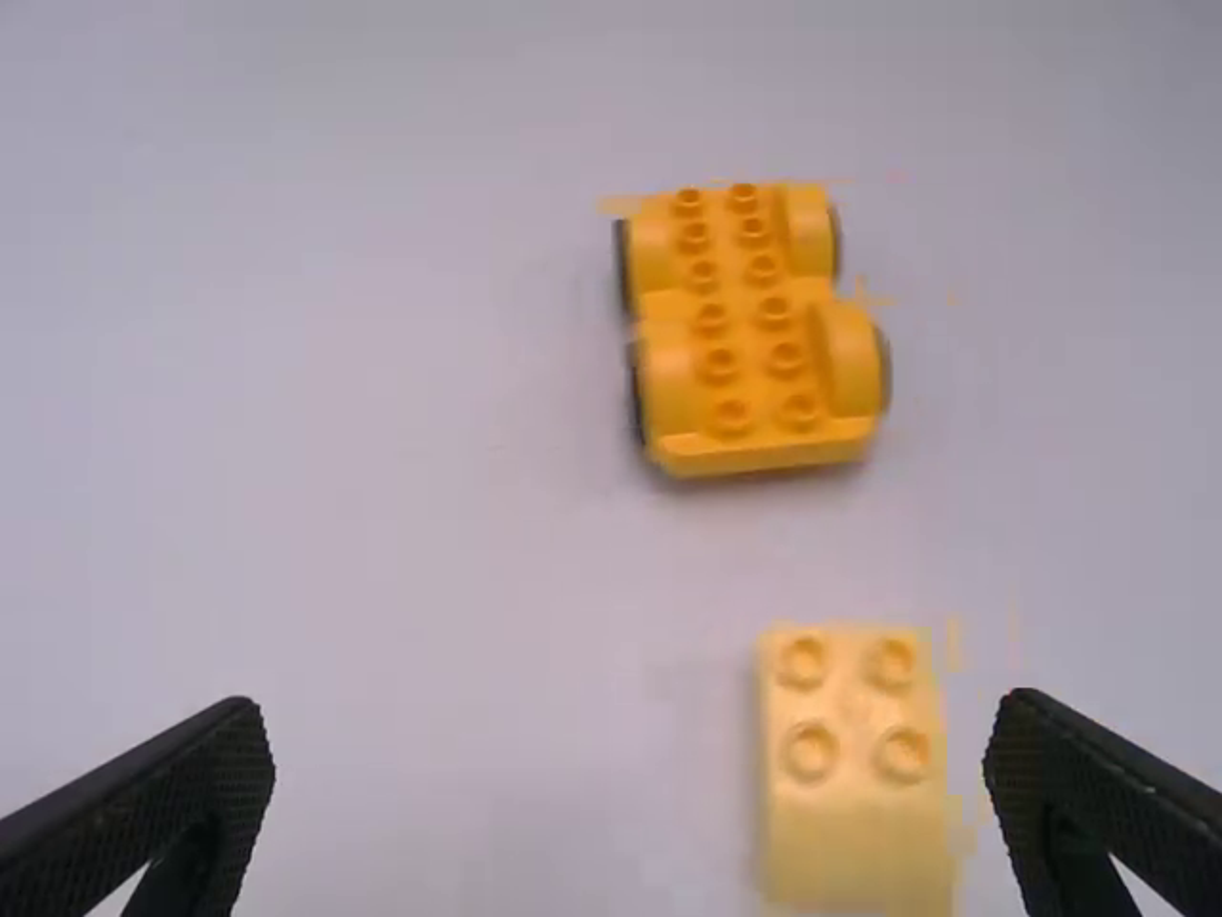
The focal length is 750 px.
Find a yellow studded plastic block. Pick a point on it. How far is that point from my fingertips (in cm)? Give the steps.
Where the fingertips would meet: pixel (631, 736), depth ≈ 9.5 cm
Yellow studded plastic block: pixel (860, 812), depth ≈ 12.8 cm
Forward = object depth − fingertip depth = 12.8 − 9.5 = 3.3 cm
Right of the fingertips ≈ 4.0 cm
Down from the fingertips ≈ 2.5 cm
Straight-line distance = √(forward² + right² + down²) = √(3.3² + 4.0² + 2.5²) = 5.8 cm
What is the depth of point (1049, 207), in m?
0.240
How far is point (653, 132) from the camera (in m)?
0.276
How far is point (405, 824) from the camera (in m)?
0.148
